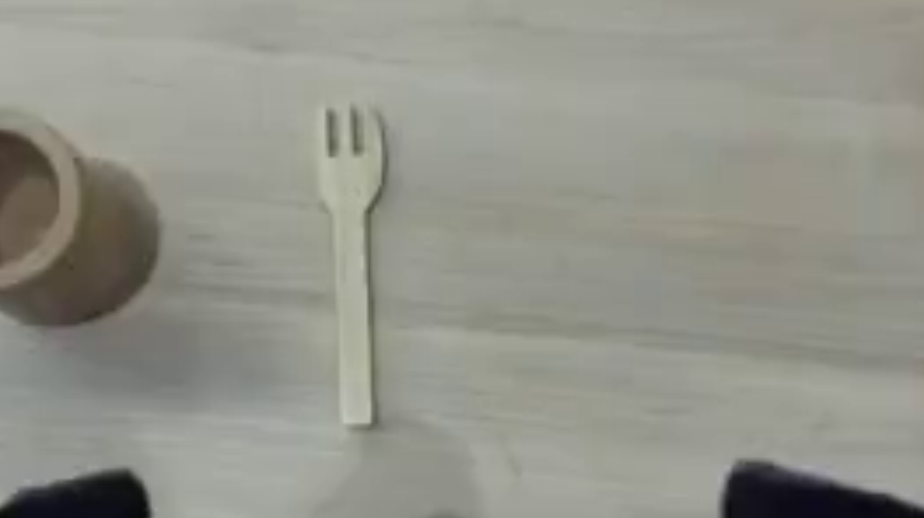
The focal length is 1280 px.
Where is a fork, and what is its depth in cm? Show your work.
Pixel: (351, 131)
Edge pixels: (350, 106), (350, 425)
Size in pixels = 425 - 106 = 319 px
True size ~ 11.1 cm
Depth = focal length * true size / size in pixels = 1280 * 11.1 / 319 = 44.5 cm
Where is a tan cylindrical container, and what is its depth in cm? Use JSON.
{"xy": [8, 201], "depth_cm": 43.1}
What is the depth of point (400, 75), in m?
0.445
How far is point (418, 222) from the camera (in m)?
0.439
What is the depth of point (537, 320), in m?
0.432
